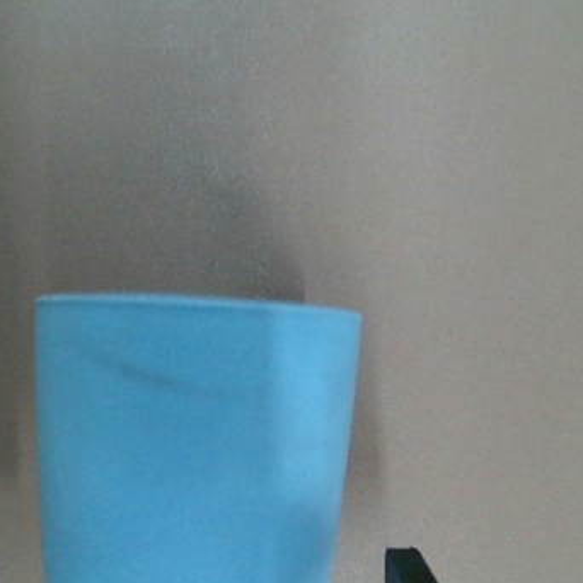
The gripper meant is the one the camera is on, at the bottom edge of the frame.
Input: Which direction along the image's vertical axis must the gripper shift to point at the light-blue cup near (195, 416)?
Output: up
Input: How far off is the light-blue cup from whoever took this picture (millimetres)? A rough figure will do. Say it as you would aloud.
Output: one hundred thirty millimetres
